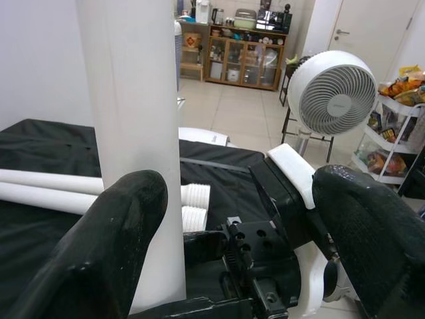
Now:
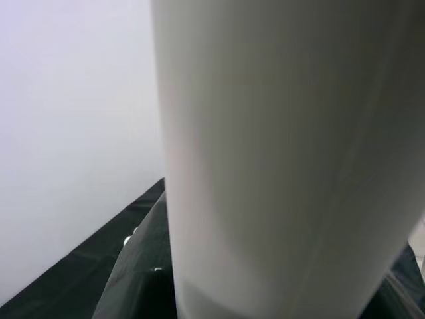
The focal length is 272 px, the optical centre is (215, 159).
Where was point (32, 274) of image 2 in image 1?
out of view
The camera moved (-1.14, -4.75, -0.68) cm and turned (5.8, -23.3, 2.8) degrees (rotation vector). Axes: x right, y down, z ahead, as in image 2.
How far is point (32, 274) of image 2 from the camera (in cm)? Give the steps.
Match in image 1: out of view, so can't triangulate
Estimated depth ~ 49.3 cm
